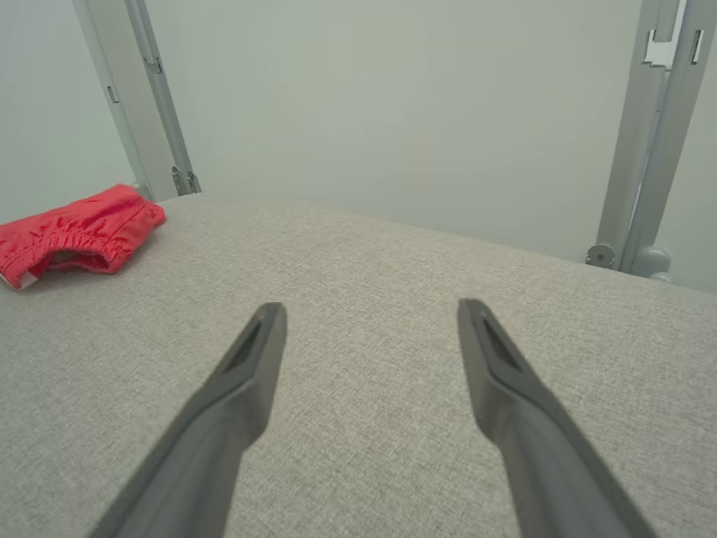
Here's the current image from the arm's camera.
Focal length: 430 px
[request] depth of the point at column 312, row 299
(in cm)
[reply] 30.2 centimetres
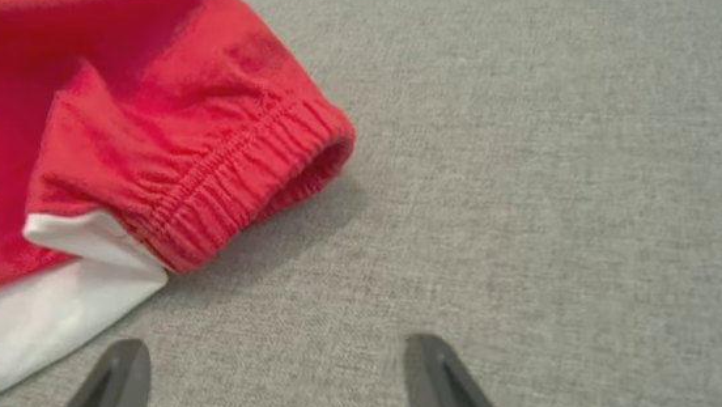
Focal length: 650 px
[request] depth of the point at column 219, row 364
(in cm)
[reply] 14.2 centimetres
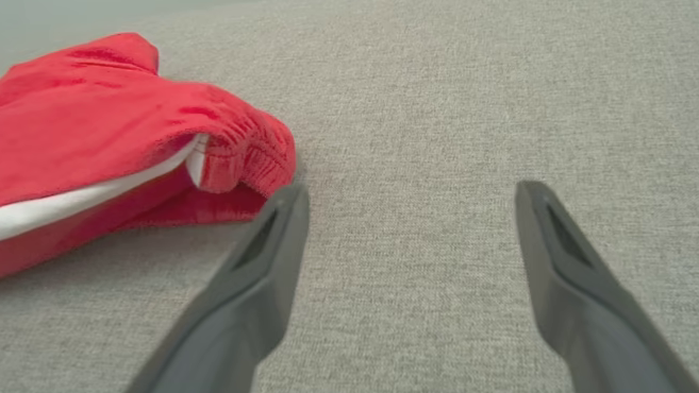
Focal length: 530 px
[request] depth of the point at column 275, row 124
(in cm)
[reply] 22.1 centimetres
